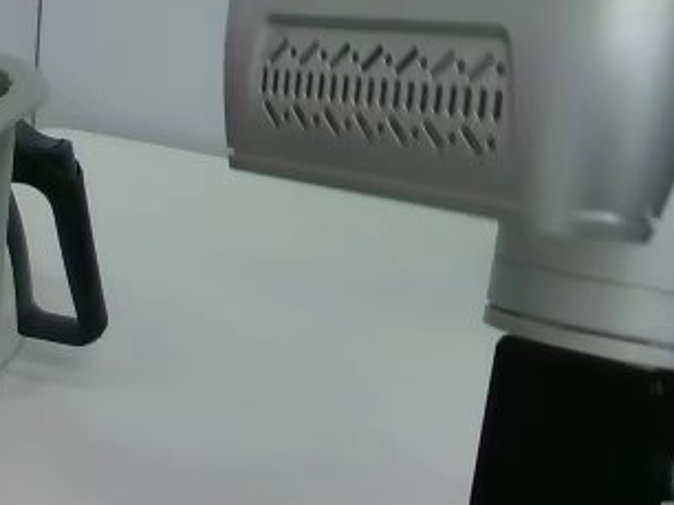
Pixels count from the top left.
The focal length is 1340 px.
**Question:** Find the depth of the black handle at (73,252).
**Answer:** 0.565 metres

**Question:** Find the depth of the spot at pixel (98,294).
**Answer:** 0.581 metres

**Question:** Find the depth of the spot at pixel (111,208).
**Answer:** 0.803 metres

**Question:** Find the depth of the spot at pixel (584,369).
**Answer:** 0.299 metres

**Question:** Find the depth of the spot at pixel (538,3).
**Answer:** 0.268 metres

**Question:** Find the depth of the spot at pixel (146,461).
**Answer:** 0.541 metres

